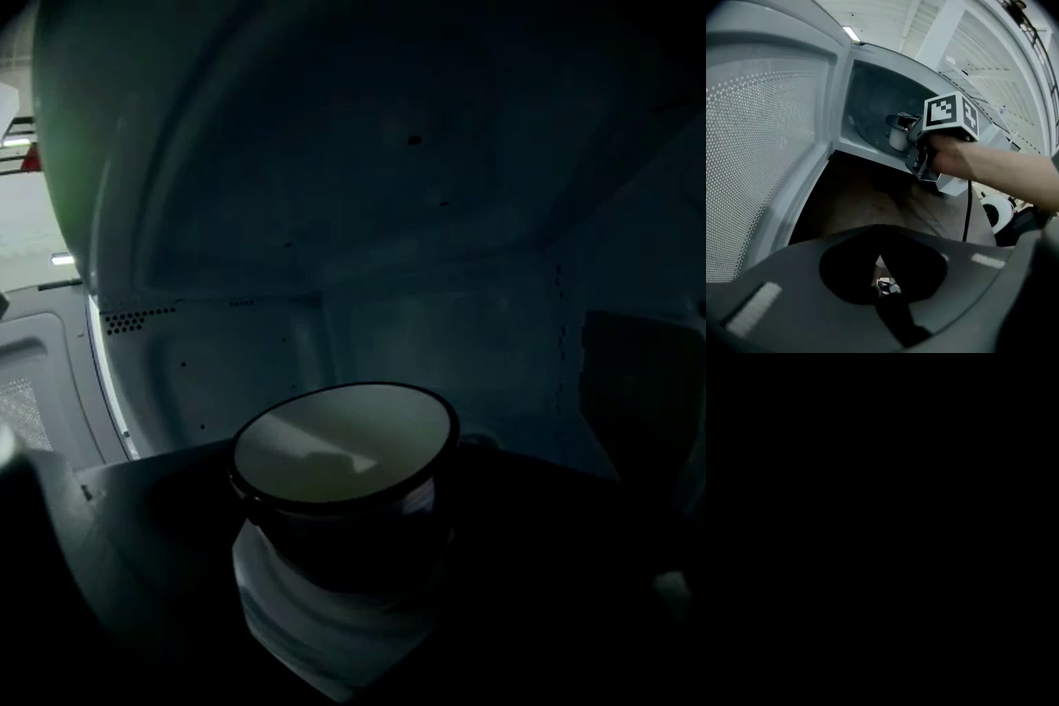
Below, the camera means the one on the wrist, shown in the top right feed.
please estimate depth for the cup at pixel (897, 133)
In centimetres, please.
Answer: Around 25.4 cm
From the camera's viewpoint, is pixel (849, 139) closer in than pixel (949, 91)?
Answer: No
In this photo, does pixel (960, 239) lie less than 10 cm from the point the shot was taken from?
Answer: No
